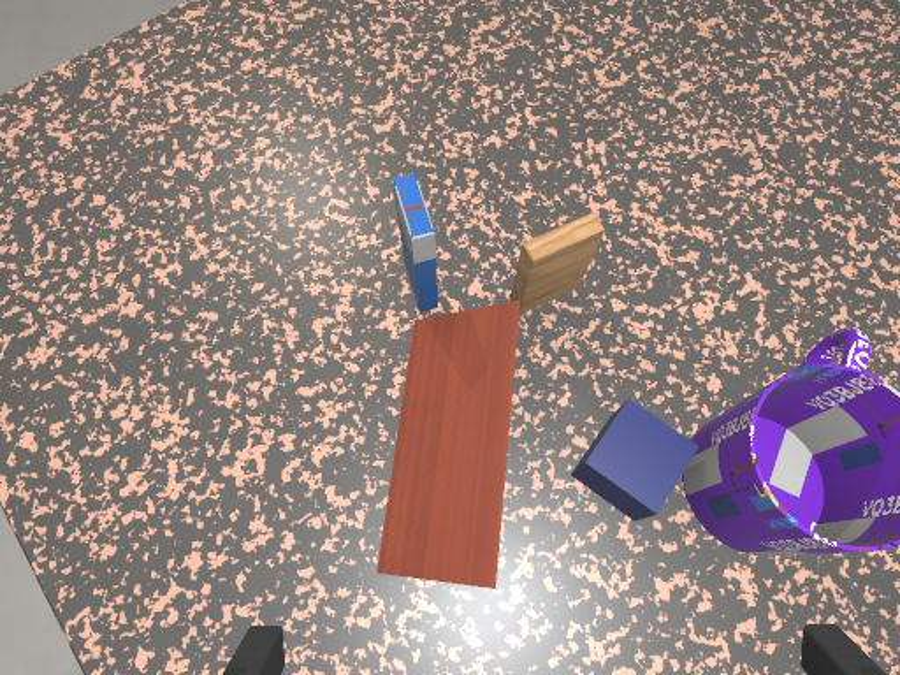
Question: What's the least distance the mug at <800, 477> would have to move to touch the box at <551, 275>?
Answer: 10 centimetres.

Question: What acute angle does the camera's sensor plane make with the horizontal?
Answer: 21°.

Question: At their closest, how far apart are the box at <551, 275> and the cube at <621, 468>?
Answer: 7 centimetres.

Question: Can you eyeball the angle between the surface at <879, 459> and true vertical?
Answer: 1°.

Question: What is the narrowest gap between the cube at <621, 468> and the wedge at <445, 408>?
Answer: 4 centimetres.

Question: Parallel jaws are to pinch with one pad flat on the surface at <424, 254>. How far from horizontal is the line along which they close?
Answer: 0°.

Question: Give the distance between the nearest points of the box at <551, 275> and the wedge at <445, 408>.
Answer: 1 centimetre.

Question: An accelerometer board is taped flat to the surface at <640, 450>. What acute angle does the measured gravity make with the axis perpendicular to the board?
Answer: 0°.

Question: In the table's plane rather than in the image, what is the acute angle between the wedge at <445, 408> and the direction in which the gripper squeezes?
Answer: 83°.

